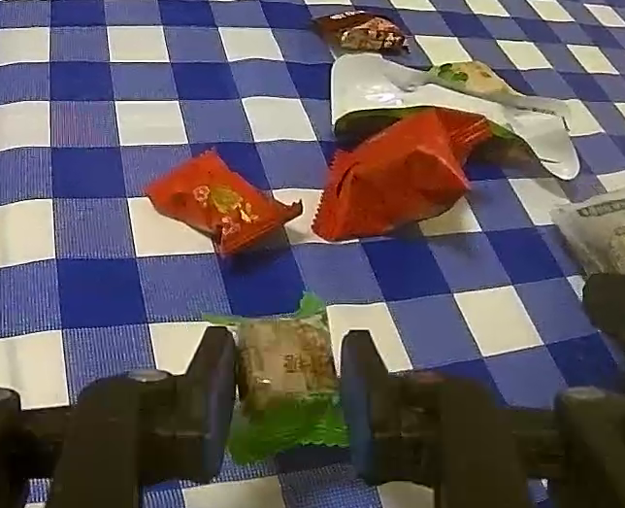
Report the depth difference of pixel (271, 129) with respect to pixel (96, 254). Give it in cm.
6.3 cm

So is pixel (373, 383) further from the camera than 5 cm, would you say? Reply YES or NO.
YES

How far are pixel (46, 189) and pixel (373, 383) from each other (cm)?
18.2 cm

